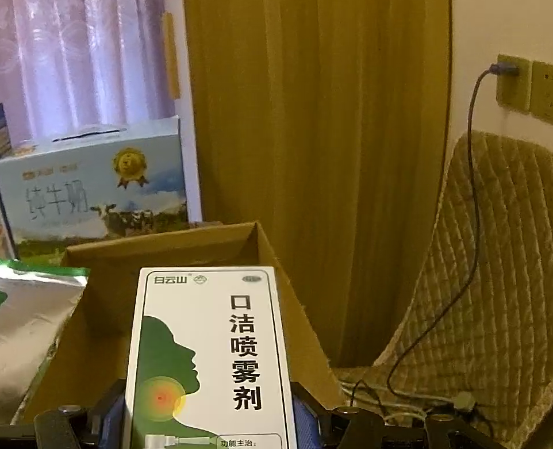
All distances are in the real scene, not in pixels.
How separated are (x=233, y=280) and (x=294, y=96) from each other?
0.621 meters

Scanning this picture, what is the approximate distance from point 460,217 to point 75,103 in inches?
49.98

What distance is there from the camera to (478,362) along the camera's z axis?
64.9 cm

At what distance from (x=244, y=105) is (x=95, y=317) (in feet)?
1.407

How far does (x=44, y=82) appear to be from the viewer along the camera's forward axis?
130.7 centimetres

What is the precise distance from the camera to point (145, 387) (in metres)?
0.118

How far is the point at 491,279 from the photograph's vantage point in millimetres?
640

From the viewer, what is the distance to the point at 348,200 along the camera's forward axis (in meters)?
0.838

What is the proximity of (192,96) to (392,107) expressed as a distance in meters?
0.369

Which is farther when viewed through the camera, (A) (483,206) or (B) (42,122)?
(B) (42,122)

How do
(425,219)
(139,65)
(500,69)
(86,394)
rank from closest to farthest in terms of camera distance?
(86,394) → (500,69) → (425,219) → (139,65)

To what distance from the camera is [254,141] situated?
0.741 m

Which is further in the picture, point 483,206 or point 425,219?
point 425,219

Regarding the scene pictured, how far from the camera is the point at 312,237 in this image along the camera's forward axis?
84.9 cm

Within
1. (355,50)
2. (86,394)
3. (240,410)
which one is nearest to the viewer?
(240,410)

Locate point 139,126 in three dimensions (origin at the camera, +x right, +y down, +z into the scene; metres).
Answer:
(-0.198, -0.150, 0.610)

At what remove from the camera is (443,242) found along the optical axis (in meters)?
0.765

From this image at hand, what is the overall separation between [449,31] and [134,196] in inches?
26.17

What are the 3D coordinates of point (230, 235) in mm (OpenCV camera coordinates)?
(-49, 12, 455)

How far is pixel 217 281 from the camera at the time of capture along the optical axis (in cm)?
15.5

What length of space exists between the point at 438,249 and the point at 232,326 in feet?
2.343

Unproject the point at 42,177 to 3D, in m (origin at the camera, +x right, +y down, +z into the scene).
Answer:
(-0.322, -0.075, 0.538)

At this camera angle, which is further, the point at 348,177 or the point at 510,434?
the point at 348,177
